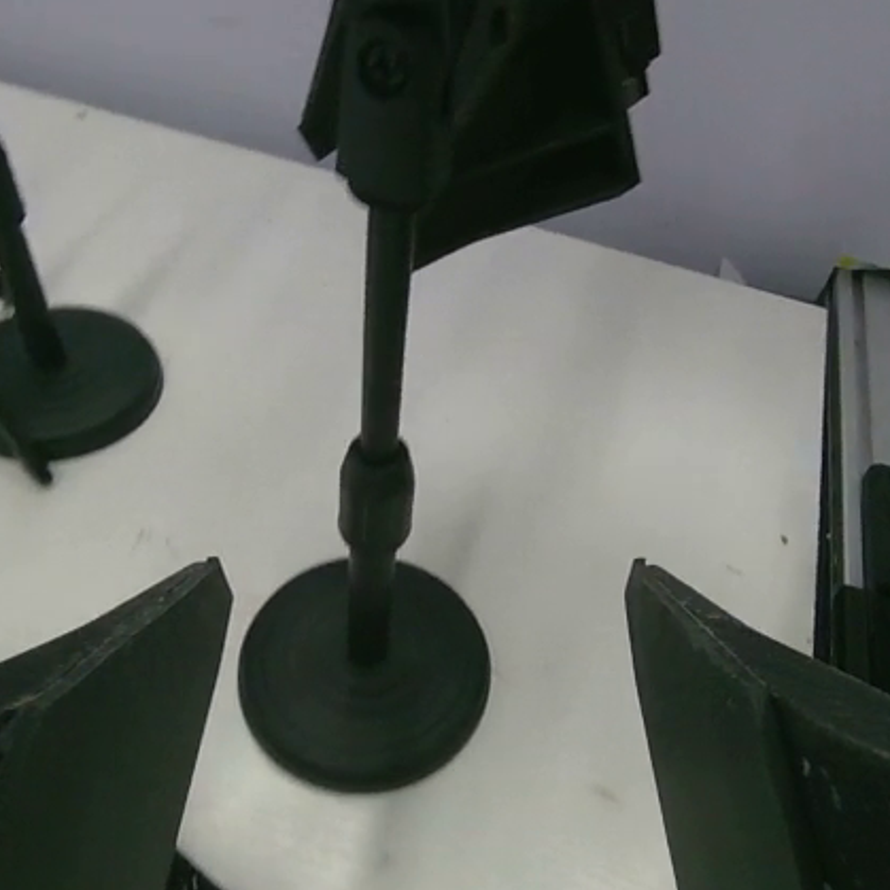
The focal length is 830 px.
1. Align with the round-based stand at (349, 727): left or right?
left
2. What's the approach-axis offset to the round-based stand at (349, 727) from the fingertips? Roughly is fine.
about 60 mm
